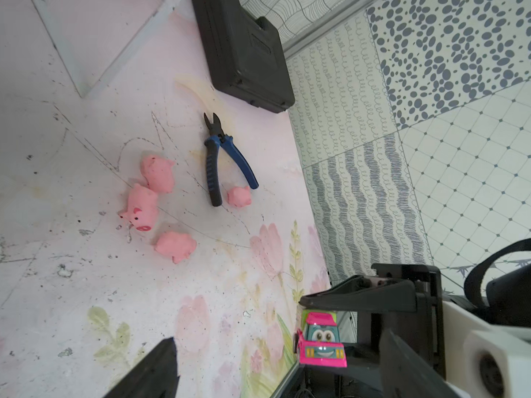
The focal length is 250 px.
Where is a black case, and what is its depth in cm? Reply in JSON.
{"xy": [242, 44], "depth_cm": 45.2}
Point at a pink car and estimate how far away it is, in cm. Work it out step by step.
Pixel: (317, 347)
Opposite edges: (294, 337), (339, 340)
Apparent size = √((339 − 294)² + (340 − 337)²) = 45 px
True size ≈ 2.9 cm
Distance = focal length × true size ÷ apparent size = 250 × 2.9 ÷ 45 = 16.1 cm
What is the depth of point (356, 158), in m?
0.714
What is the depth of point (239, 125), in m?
0.501
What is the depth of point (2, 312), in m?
0.187
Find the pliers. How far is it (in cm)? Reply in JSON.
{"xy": [220, 140], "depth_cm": 42.7}
